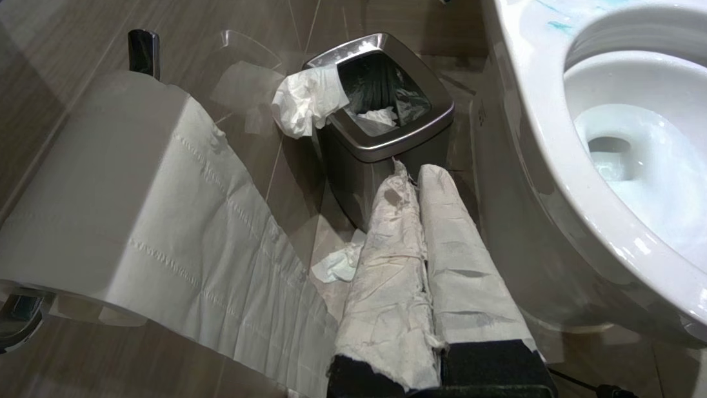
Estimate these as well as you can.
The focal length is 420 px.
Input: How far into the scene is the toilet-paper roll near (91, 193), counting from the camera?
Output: 175 mm.
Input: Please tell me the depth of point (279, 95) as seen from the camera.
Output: 606 mm.
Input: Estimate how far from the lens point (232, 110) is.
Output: 474 mm.
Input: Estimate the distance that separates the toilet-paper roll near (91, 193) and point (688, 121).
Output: 705 mm.
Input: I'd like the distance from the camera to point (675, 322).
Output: 338 mm.
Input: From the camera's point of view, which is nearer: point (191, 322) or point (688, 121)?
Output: Point (191, 322).
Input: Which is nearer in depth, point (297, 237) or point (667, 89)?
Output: Point (667, 89).
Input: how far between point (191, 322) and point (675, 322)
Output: 376 mm.
